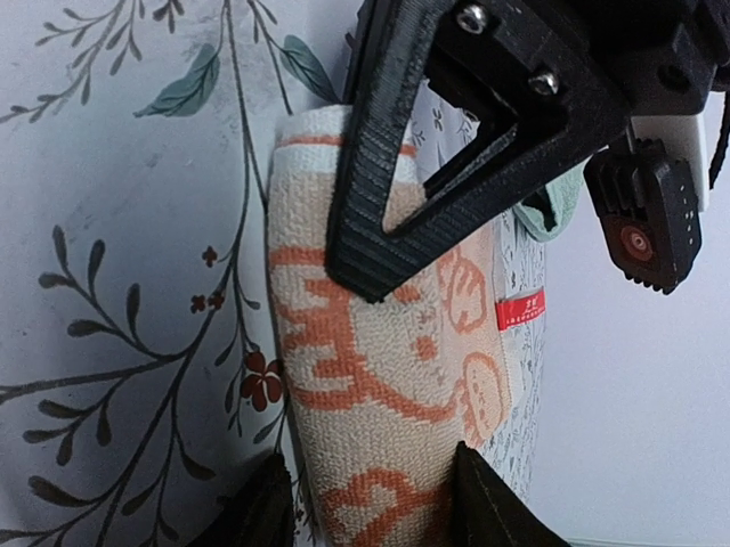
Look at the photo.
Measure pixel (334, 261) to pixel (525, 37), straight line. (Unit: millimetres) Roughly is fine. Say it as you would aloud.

sixty-two millimetres

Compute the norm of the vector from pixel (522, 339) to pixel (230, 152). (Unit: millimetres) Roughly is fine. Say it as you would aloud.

three hundred sixty-seven millimetres

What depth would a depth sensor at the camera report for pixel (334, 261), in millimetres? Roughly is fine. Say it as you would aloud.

eighty-two millimetres

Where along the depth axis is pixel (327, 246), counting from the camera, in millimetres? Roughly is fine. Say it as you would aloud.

eighty-two millimetres

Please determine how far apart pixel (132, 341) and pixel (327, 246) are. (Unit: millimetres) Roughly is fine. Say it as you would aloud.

forty-five millimetres

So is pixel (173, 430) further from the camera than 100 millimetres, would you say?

nope

